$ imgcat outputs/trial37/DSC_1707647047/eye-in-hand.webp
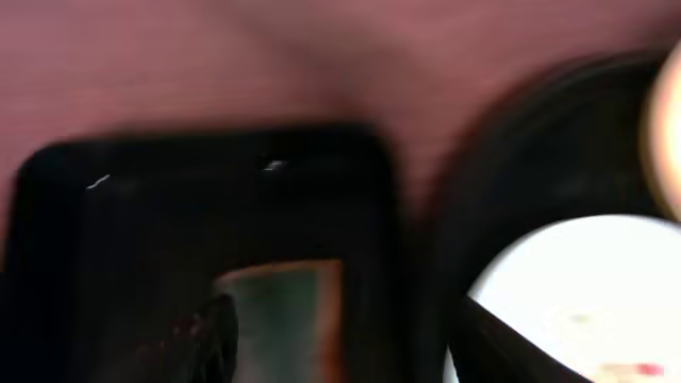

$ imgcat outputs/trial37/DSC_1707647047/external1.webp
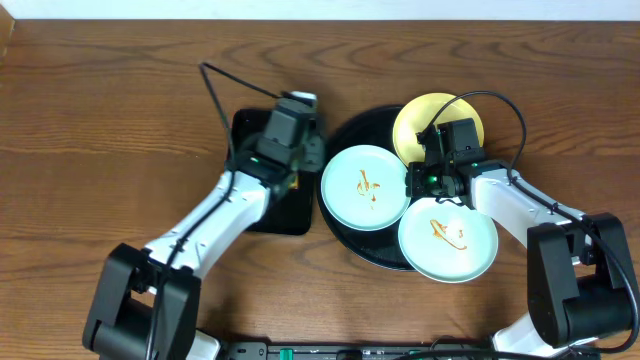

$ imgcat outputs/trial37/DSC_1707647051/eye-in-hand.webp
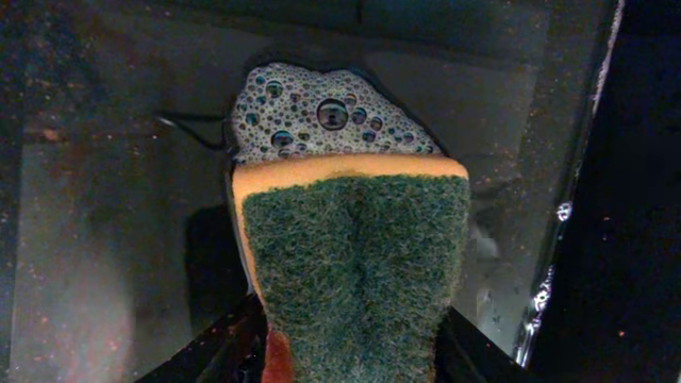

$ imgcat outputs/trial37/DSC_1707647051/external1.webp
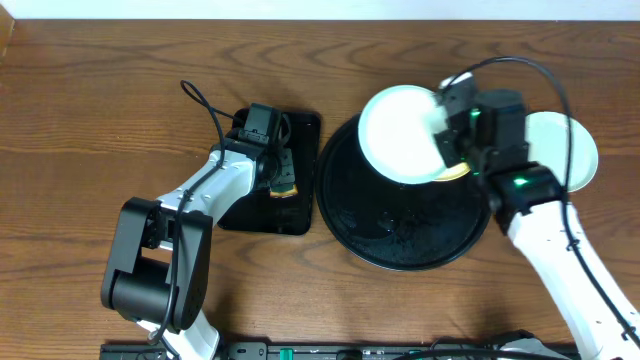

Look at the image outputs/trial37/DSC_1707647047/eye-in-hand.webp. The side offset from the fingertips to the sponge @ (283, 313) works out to 3.2 centimeters to the left.
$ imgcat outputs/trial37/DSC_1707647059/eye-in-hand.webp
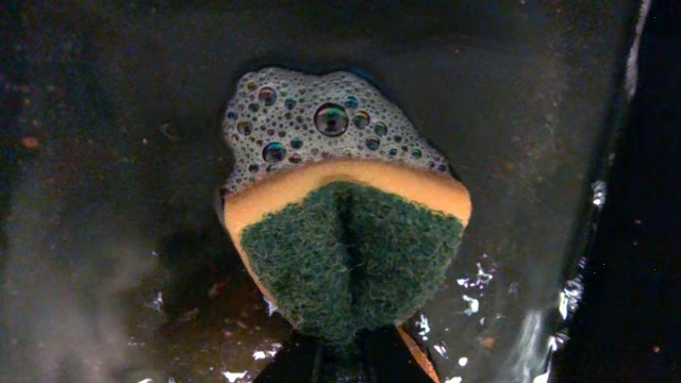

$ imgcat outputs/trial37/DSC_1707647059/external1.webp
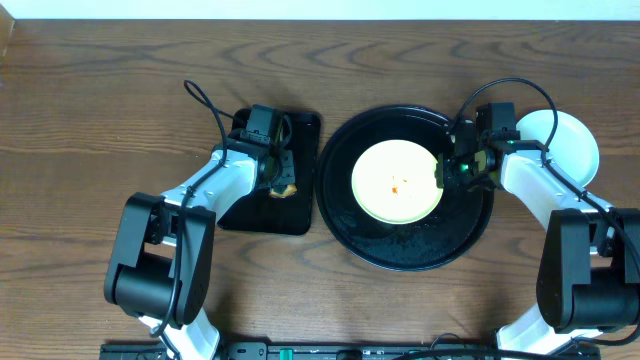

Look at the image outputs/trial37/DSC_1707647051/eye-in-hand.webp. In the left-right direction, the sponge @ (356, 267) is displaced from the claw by 0.4 centimeters to the right.
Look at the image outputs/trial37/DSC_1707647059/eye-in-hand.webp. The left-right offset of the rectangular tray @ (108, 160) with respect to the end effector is 5.3 centimeters to the left.
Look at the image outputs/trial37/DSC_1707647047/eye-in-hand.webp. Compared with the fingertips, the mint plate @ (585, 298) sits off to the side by 13.5 centimeters to the right.
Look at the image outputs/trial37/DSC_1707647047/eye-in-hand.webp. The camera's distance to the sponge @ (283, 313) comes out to 18.5 centimeters.
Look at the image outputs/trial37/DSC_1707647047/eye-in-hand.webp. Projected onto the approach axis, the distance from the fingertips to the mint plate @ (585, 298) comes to 7.5 centimeters.
